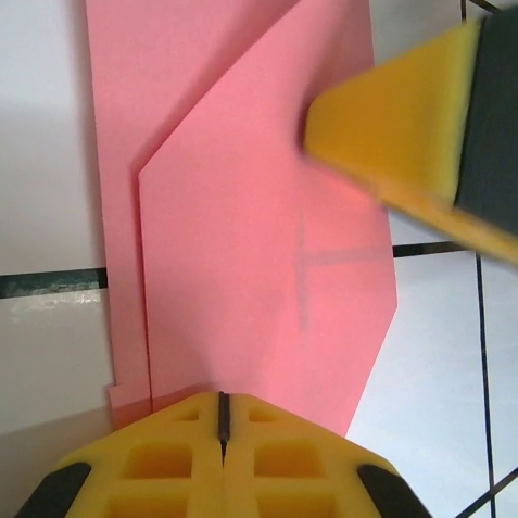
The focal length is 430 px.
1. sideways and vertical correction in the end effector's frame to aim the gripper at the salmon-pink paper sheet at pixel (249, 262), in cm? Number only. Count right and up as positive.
(0.6, 2.6)
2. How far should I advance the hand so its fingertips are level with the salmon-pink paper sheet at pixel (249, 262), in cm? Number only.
2.4
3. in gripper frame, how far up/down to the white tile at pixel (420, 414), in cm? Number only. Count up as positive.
-3.9
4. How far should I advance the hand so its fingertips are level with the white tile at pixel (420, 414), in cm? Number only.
3.8
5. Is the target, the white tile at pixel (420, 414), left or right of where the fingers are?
right
